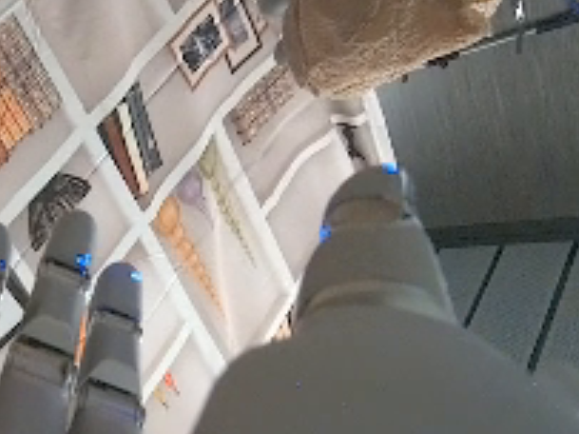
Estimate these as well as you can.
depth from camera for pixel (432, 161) The depth is 94.6in.
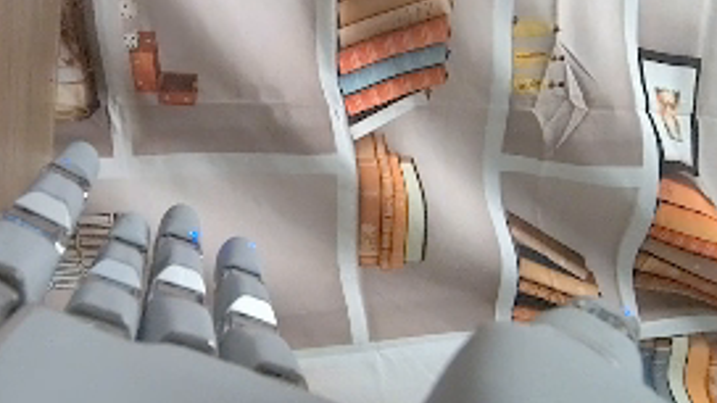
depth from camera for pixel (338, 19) The depth is 21.1in.
